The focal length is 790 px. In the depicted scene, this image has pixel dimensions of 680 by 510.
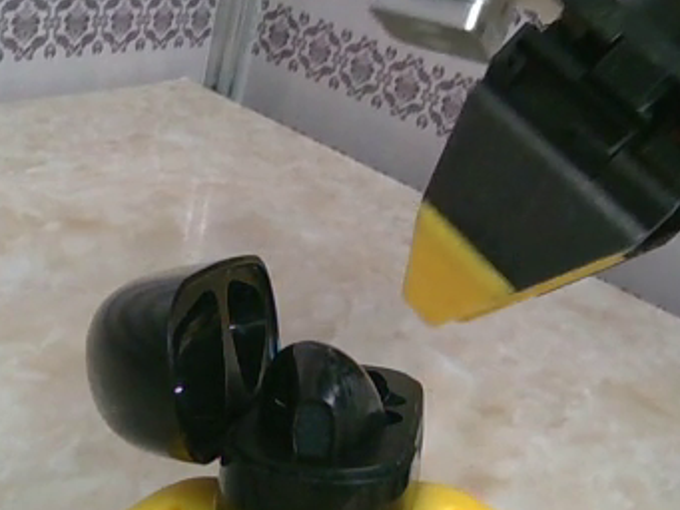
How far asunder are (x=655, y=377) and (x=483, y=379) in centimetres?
15.0

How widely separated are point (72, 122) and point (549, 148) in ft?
2.007

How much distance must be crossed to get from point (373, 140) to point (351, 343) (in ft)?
1.385

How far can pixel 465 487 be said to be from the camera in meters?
0.425

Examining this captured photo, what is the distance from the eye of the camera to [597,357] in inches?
23.06

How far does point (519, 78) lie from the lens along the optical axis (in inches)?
8.42

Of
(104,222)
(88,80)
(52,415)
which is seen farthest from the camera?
(88,80)

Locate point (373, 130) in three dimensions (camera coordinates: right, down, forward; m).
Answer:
(0.038, -0.141, 0.892)

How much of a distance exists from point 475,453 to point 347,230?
0.266 m

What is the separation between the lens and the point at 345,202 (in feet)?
2.358

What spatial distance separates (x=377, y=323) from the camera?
0.550m

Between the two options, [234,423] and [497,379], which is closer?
[234,423]

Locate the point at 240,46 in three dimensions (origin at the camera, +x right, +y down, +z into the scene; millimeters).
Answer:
(-121, -254, 949)

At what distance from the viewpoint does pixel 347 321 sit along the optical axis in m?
0.542

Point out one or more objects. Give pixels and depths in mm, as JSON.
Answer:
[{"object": "rounded black bud", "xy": [328, 401], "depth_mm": 79}, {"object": "black charging case", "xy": [314, 485], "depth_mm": 74}]

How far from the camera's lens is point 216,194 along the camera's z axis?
0.667 meters

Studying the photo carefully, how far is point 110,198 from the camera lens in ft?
2.000

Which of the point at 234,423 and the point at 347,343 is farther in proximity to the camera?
the point at 347,343
